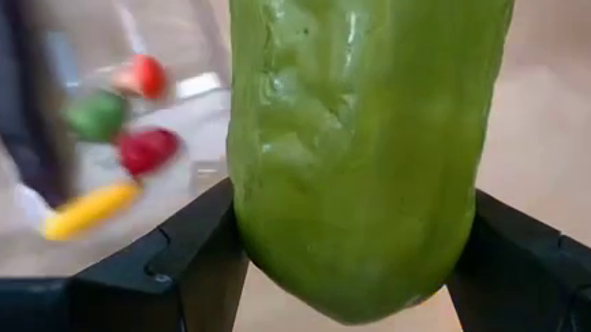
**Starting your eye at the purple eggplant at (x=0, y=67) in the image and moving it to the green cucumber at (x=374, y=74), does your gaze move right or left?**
Right.

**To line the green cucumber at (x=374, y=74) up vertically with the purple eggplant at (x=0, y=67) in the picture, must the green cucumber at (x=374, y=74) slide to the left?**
Yes.

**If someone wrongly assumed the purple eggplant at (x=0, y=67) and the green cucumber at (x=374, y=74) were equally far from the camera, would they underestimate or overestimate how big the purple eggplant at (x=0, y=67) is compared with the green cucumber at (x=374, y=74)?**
Underestimate.

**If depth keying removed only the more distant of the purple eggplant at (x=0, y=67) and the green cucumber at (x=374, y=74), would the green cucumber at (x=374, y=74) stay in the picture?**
Yes.

